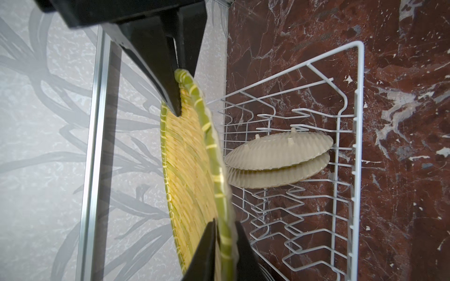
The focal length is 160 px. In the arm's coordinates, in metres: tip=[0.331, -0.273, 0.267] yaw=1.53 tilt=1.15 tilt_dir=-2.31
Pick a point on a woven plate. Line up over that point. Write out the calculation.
Woven plate: at (197, 187)
Where the gripper would land: (381, 192)
Offset right in the picture ≈ -0.059 m
Offset up in the picture ≈ 0.017 m
Picture right, in the arm's axes = (cos(yaw), sin(yaw)) = (cos(1.53), sin(1.53)) = (0.041, 0.999)
Picture up, in the arm's axes = (-sin(yaw), cos(yaw)) = (-0.999, 0.041)
Move = offset right * picture right + offset up * picture up = -0.059 * (0.041, 0.999) + 0.017 * (-0.999, 0.041) = (-0.019, -0.058) m
New position = tip + move = (0.331, -0.273) + (-0.019, -0.058) = (0.312, -0.331) m
Distance to move = sqrt((-0.019)^2 + (-0.058)^2) = 0.061 m
Lined up before moving (within 0.02 m)? 0.061 >= 0.02, so no
